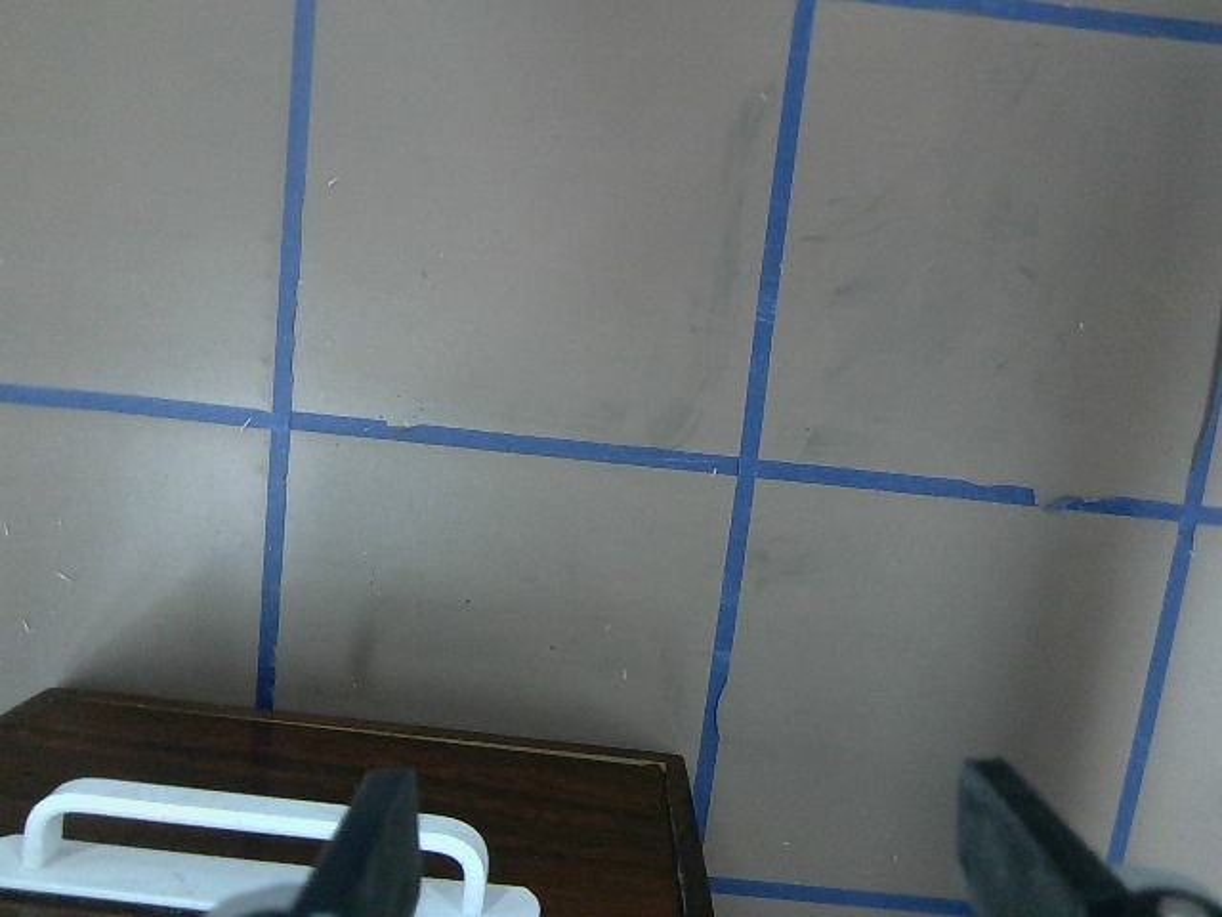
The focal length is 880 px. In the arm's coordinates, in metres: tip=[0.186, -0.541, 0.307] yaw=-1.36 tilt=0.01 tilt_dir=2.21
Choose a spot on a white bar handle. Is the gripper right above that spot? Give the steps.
White bar handle: at (218, 810)
Going straight down, the gripper lands at: (643, 511)
Offset right in the picture ≈ -0.158 m
Offset up in the picture ≈ -0.081 m
Picture right, in the arm's axes = (cos(yaw), sin(yaw)) = (cos(-1.36), sin(-1.36)) = (0.209, -0.978)
Picture up, in the arm's axes = (-sin(yaw), cos(yaw)) = (0.978, 0.209)
Move = offset right * picture right + offset up * picture up = -0.158 * (0.209, -0.978) + (-0.081) * (0.978, 0.209) = (-0.112, 0.138) m
Goal = tip + move = (0.186, -0.541) + (-0.112, 0.138) = (0.074, -0.403) m
Length of the move = sqrt((-0.112)^2 + 0.138^2) = 0.178 m
Lined up (within 0.02 m)? 0.178 >= 0.02, so no
